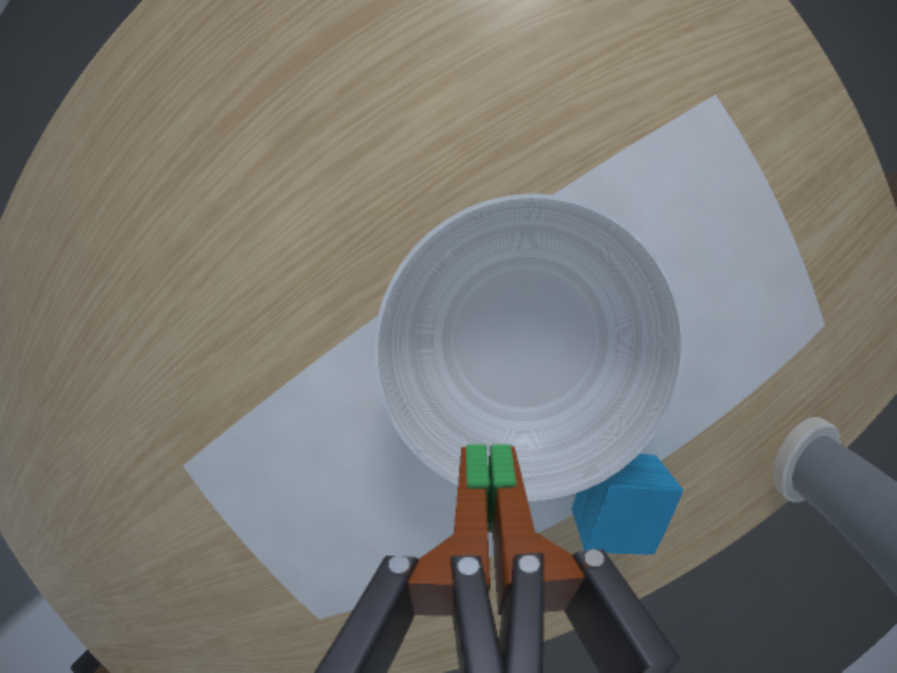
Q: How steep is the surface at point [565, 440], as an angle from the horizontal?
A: 44 deg
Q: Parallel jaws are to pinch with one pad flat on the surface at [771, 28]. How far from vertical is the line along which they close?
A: 0 deg
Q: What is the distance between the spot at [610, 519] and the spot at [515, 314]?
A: 168 millimetres
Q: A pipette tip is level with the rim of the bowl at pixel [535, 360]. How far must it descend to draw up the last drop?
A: 62 millimetres
